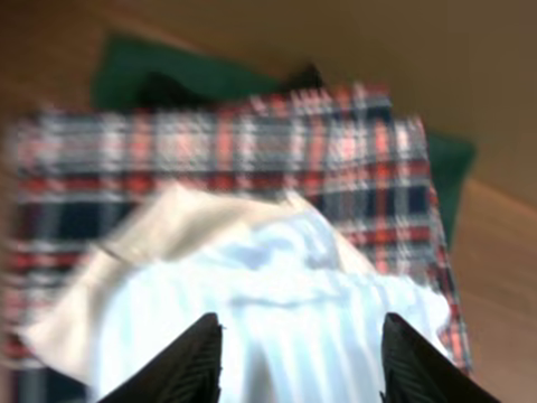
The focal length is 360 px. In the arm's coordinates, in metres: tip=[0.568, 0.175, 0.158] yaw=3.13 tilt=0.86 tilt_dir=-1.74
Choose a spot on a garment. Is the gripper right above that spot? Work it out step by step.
Garment: at (300, 311)
Spot straight below the gripper: (278, 337)
Gap right in the picture: about 0.009 m
Gap up in the picture: about 0.010 m
Picture right, in the arm's axes = (cos(yaw), sin(yaw)) = (cos(3.13), sin(3.13)) = (-1.000, 0.012)
Picture up, in the arm's axes = (-sin(yaw), cos(yaw)) = (-0.012, -1.000)
Move = gap right * picture right + gap up * picture up = 0.009 * (-1.000, 0.012) + 0.010 * (-0.012, -1.000) = (-0.009, -0.010) m
Target = tip + move = (0.568, 0.175) + (-0.009, -0.010) = (0.559, 0.165) m
Distance to move = sqrt((-0.009)^2 + (-0.010)^2) = 0.013 m
Lined up (within 0.02 m)? 0.013 < 0.02, so yes
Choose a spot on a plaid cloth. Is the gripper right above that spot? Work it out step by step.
Plaid cloth: at (335, 152)
Spot straight below the gripper: (278, 337)
Gap right in the picture: about 0.032 m
Gap up in the picture: about 0.099 m
Picture right, in the arm's axes = (cos(yaw), sin(yaw)) = (cos(3.13), sin(3.13)) = (-1.000, 0.012)
Picture up, in the arm's axes = (-sin(yaw), cos(yaw)) = (-0.012, -1.000)
Move = gap right * picture right + gap up * picture up = 0.032 * (-1.000, 0.012) + 0.099 * (-0.012, -1.000) = (-0.033, -0.099) m
Target = tip + move = (0.568, 0.175) + (-0.033, -0.099) = (0.535, 0.076) m
Distance to move = sqrt((-0.033)^2 + (-0.099)^2) = 0.104 m
Lined up (within 0.02 m)? 0.104 >= 0.02, so no
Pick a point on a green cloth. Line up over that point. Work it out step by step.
Green cloth: at (137, 57)
Spot straight below the gripper: (278, 337)
Gap right in the picture: about -0.104 m
Gap up in the picture: about 0.198 m
Picture right, in the arm's axes = (cos(yaw), sin(yaw)) = (cos(3.13), sin(3.13)) = (-1.000, 0.012)
Picture up, in the arm's axes = (-sin(yaw), cos(yaw)) = (-0.012, -1.000)
Move = gap right * picture right + gap up * picture up = -0.104 * (-1.000, 0.012) + 0.198 * (-0.012, -1.000) = (0.102, -0.199) m
Target = tip + move = (0.568, 0.175) + (0.102, -0.199) = (0.670, -0.024) m
Distance to move = sqrt(0.102^2 + (-0.199)^2) = 0.224 m
Lined up already (within 0.02 m)? 0.224 >= 0.02, so no
